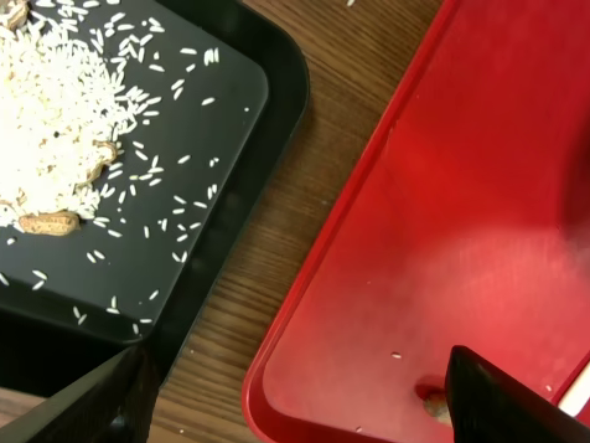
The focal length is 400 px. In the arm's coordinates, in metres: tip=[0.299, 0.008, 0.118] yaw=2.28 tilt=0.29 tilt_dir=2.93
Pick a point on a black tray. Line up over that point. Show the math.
Black tray: pixel (1, 339)
Where the gripper would land: (249, 238)
Offset right in the image ≈ -0.117 m
Offset up in the image ≈ -0.047 m
Image right, in the arm's axes = (cos(yaw), sin(yaw)) = (cos(2.28), sin(2.28)) = (-0.651, 0.759)
Image up, in the arm's axes = (-sin(yaw), cos(yaw)) = (-0.759, -0.651)
Move = offset right · image right + offset up · image up = -0.117 · (-0.651, 0.759) + (-0.047) · (-0.759, -0.651) = (0.112, -0.058) m
New position = tip + move = (0.299, 0.008) + (0.112, -0.058) = (0.411, -0.050) m
Distance to move = √(0.112² + (-0.058)²) = 0.126 m
Lined up before the move (within 0.02 m)? 0.126 ≥ 0.02, so no
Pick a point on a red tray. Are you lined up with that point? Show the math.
Red tray: pixel (459, 258)
Where the gripper would land: (249, 238)
Offset right in the image ≈ 0.136 m
Offset up in the image ≈ -0.032 m
Image right, in the arm's axes = (cos(yaw), sin(yaw)) = (cos(2.28), sin(2.28)) = (-0.651, 0.759)
Image up, in the arm's axes = (-sin(yaw), cos(yaw)) = (-0.759, -0.651)
Move = offset right · image right + offset up · image up = 0.136 · (-0.651, 0.759) + (-0.032) · (-0.759, -0.651) = (-0.064, 0.124) m
New position = tip + move = (0.299, 0.008) + (-0.064, 0.124) = (0.235, 0.132) m
Distance to move = √((-0.064)² + 0.124²) = 0.140 m
Lined up (within 0.02 m)? 0.140 ≥ 0.02, so no
